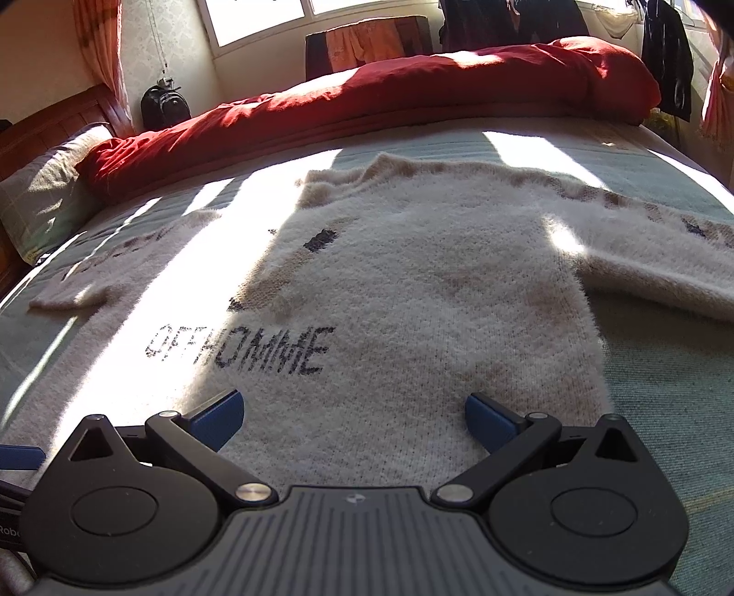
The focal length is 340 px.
Operator: Does the spot at pixel (361, 240) appear closer to the camera than the spot at pixel (172, 80) in this picture? Reply YES or NO.
Robot: YES
Operator: Does the spot at pixel (335, 268) appear closer to the camera than the spot at pixel (462, 181) in this picture? Reply YES or NO.
Robot: YES
Operator: Does the spot at pixel (555, 202) appear closer to the camera than the spot at pixel (516, 169) in this picture? Reply YES or NO.
Robot: YES
Operator: How far off is the spot at pixel (361, 240) from the spot at pixel (172, 80)? Report lengths in cm. Answer in a sentence.
Robot: I'd say 227.1 cm.
Operator: From where this photo was taken, how far away is the spot at pixel (545, 370)? Report lengths in cm. Tell me briefly.
Robot: Around 14.0 cm.
Operator: Calculate the distance from the spot at pixel (335, 268) to the spot at pixel (462, 181). Report lengths in cm. Tell me briefly.
Robot: 16.6 cm
